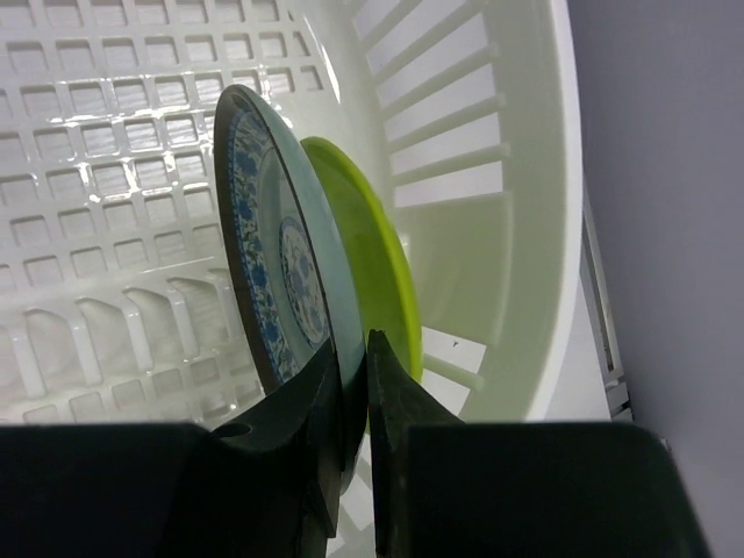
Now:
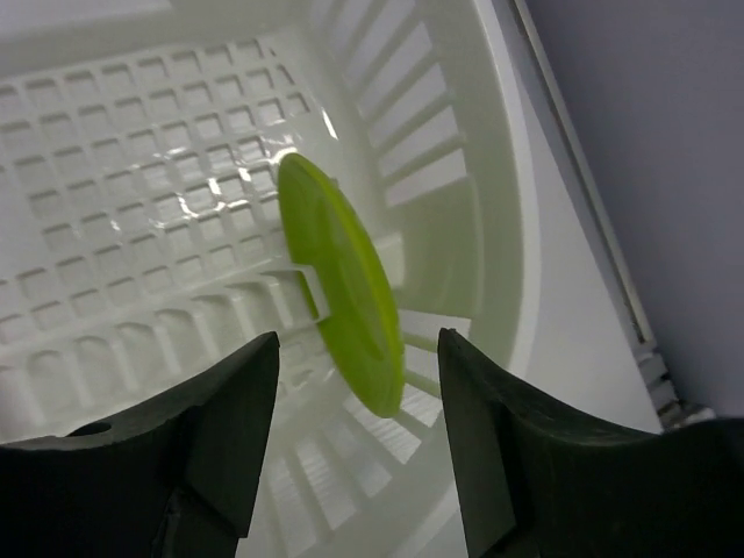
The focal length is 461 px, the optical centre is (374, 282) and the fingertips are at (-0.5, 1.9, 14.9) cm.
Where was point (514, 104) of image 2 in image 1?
[574, 125]
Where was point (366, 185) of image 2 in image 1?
[376, 180]
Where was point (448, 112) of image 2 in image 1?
[491, 118]
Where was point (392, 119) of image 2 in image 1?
[419, 114]
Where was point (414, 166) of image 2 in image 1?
[436, 170]
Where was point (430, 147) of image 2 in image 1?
[462, 152]
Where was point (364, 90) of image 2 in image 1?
[390, 76]
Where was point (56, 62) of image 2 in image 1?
out of view
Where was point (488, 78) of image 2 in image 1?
[550, 91]
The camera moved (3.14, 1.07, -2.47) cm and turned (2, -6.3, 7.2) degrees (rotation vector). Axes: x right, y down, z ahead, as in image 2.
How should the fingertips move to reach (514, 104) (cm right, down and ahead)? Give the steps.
Match in image 1: (574, 125)
Lens distortion: small
Corrected for the turn = (574, 125) rotated by (-2, 6.3, -7.2) degrees = (613, 107)
Parallax in x = 613 - 514 = 99 px
Pixels from centre = 613 - 374 = 239 px
Depth = (focal length * move right - pixels from centre * move ahead) / parallax = (461 * 3.14 - 239 * (-2.47)) / 99 = (1447.54 - (-590.33)) / 99 = 2037.87 / 99 = 20.6 cm
Right of the camera = (x - centre x) * depth / focal length = (514 - 374) * 20.6 / 461 = 6.3 cm
Down from the camera = (y - centre y) * depth / focal length = (104 - 282) * 20.6 / 461 = -8.0 cm
From the fingertips = (right, down, depth) - fingertips = (6.3, -8.0, 20.6) - (-0.5, 1.9, 14.9) = (6.8, -9.9, 5.7) cm
Between the fingers? no
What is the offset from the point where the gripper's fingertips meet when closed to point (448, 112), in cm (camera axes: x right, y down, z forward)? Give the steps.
Match in image 1: (491, 118)
Lens distortion: small
Corrected for the turn = (491, 118) rotated by (-2, 6.3, -7.2) degrees = (523, 114)
Parallax in x = 523 - 448 = 75 px
Pixels from centre = 523 - 374 = 149 px
Depth = (focal length * move right - pixels from centre * move ahead) / parallax = (461 * 3.14 - 149 * (-2.47)) / 75 = (1447.54 - (-368.03)) / 75 = 1815.57 / 75 = 24.2 cm
Right of the camera = (x - centre x) * depth / focal length = (448 - 374) * 24.2 / 461 = 3.9 cm
Down from the camera = (y - centre y) * depth / focal length = (112 - 282) * 24.2 / 461 = -8.9 cm
From the fingertips = (right, down, depth) - fingertips = (3.9, -8.9, 24.2) - (-0.5, 1.9, 14.9) = (4.4, -10.8, 9.3) cm
Between the fingers? no
